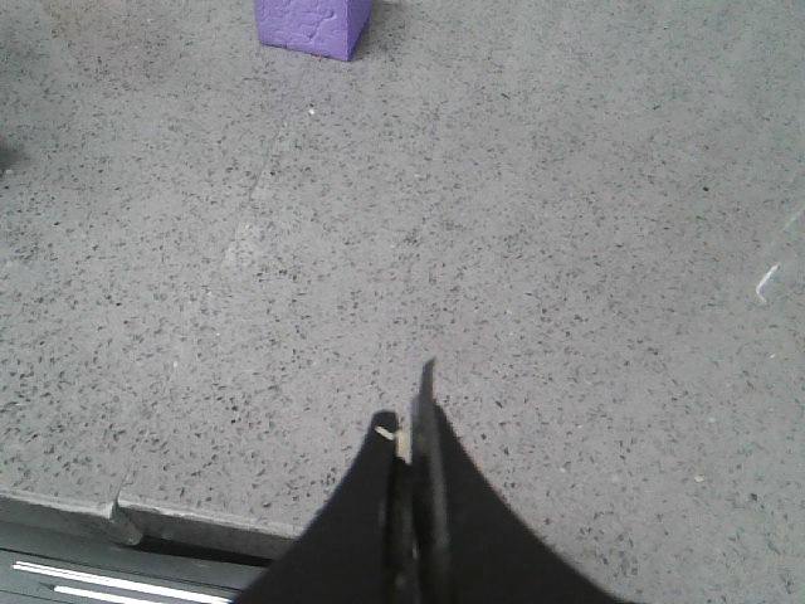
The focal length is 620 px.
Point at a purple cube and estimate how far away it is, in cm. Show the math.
Location: (312, 25)
Edge pixels: (257, 30), (364, 30)
Size in the image = 364 − 257 = 107 px
True size ≈ 6.7 cm
Depth = focal length × true size ÷ size in the image = 620 × 6.7 ÷ 107 = 38.8 cm
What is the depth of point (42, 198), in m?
0.30
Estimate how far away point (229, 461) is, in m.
0.23
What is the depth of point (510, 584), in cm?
6.4
